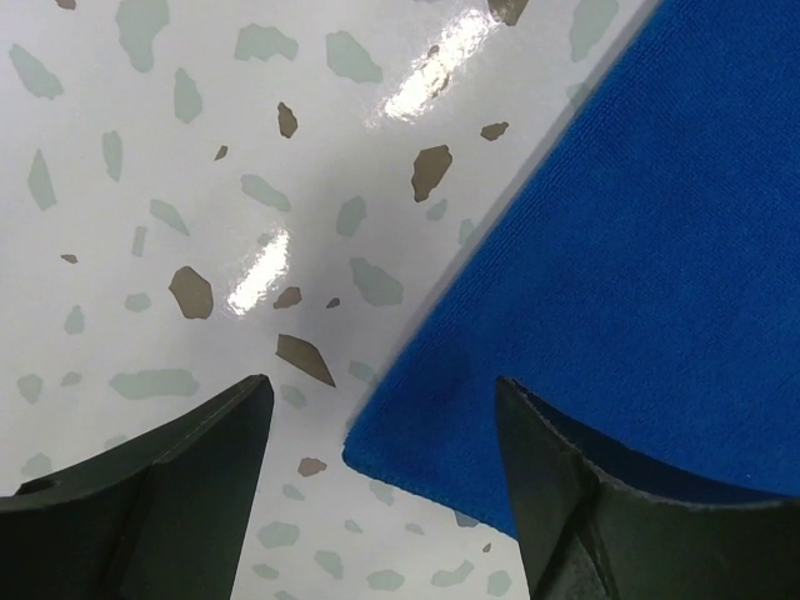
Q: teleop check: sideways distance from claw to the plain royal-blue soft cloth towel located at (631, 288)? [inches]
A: 3.3 inches right or so.
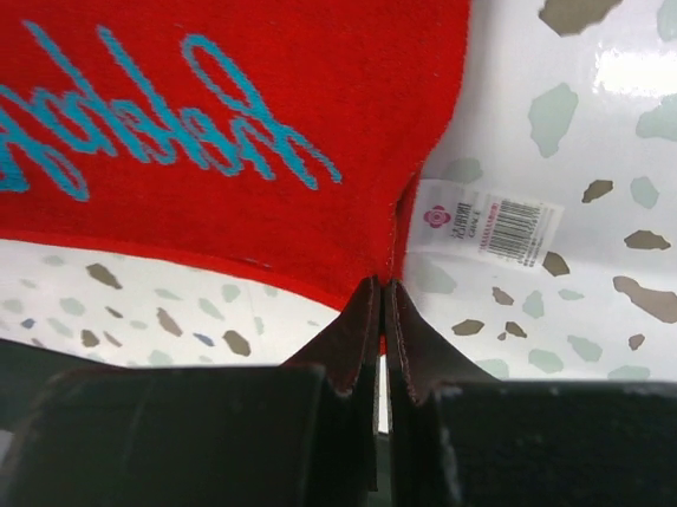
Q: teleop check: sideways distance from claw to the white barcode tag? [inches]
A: 1.0 inches right or so.
